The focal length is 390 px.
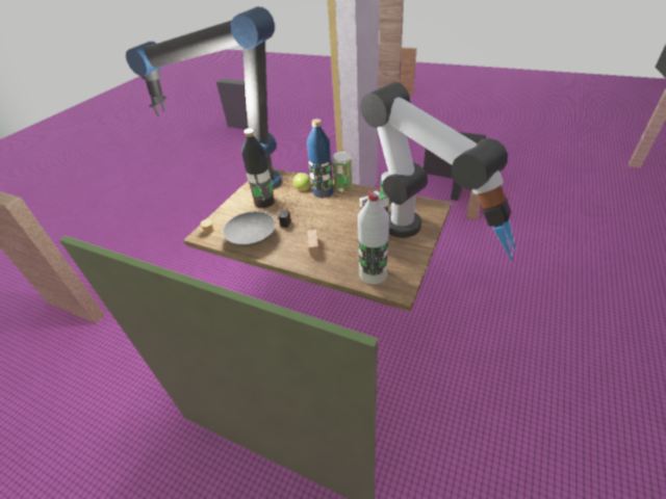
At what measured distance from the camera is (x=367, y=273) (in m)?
1.206

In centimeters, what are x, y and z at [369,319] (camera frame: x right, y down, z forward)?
(19.7, 37.5, 208.3)

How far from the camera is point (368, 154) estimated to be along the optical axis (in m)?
2.719

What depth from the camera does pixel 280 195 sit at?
1634 mm

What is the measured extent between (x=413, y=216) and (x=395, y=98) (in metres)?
0.414

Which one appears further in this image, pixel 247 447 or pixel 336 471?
pixel 247 447

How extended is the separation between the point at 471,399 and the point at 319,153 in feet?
4.089

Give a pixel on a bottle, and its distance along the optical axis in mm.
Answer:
[257,172], 1465 mm

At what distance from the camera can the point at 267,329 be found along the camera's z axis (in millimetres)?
865

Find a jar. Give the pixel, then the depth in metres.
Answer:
(342,172), 1.555 metres

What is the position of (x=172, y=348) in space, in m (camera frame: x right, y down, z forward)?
(-0.501, 0.310, 1.218)

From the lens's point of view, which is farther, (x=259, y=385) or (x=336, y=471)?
(x=336, y=471)

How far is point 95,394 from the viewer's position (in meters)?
1.862

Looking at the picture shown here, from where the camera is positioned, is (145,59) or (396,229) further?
(145,59)

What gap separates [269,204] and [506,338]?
1335 mm

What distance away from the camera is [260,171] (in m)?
1.467

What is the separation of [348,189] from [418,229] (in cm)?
37.8

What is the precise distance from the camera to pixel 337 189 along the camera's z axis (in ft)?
5.316

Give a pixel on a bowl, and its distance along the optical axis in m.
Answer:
[249, 228], 1.478 m

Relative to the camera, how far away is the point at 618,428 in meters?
1.592
